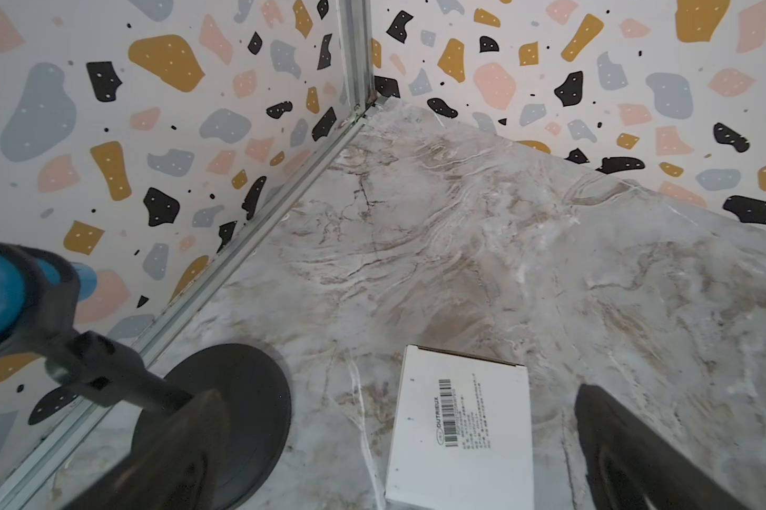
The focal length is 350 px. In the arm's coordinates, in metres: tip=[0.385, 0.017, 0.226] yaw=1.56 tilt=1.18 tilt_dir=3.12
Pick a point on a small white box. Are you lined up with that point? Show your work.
Small white box: pixel (459, 465)
Where the gripper would land if it went straight down: (391, 487)
Offset right in the picture ≈ 0.044 m
Offset up in the picture ≈ 0.011 m
Picture right, in the arm's axes = (cos(yaw), sin(yaw)) = (cos(1.56), sin(1.56)) = (0.011, 1.000)
Picture up, in the arm's axes = (-sin(yaw), cos(yaw)) = (-1.000, 0.011)
Move = offset right × picture right + offset up × picture up = 0.044 × (0.011, 1.000) + 0.011 × (-1.000, 0.011) = (-0.011, 0.044) m
New position = tip + move = (0.385, 0.017) + (-0.011, 0.044) = (0.374, 0.061) m
Distance to move = √((-0.011)² + 0.044²) = 0.045 m
Lined up (within 0.02 m)? 0.045 ≥ 0.02, so no
